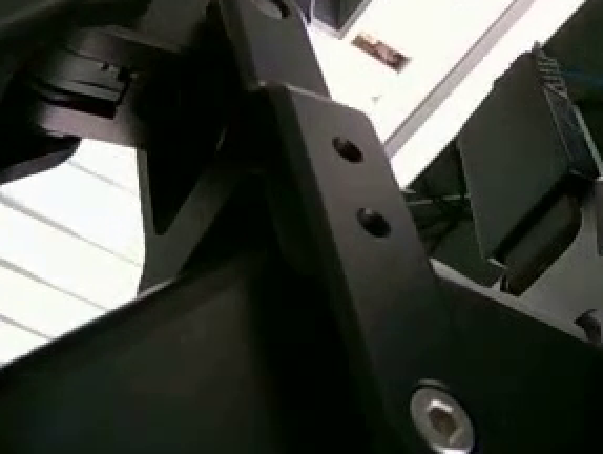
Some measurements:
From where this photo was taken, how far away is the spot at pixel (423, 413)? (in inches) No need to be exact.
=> around 3 inches
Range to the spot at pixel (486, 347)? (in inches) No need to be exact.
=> around 3 inches
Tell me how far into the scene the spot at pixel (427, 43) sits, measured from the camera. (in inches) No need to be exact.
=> around 12 inches
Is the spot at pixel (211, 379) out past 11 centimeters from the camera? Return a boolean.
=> false
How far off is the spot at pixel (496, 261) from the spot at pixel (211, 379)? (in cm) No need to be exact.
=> around 8 centimeters
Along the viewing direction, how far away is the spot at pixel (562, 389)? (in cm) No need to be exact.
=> around 9 centimeters
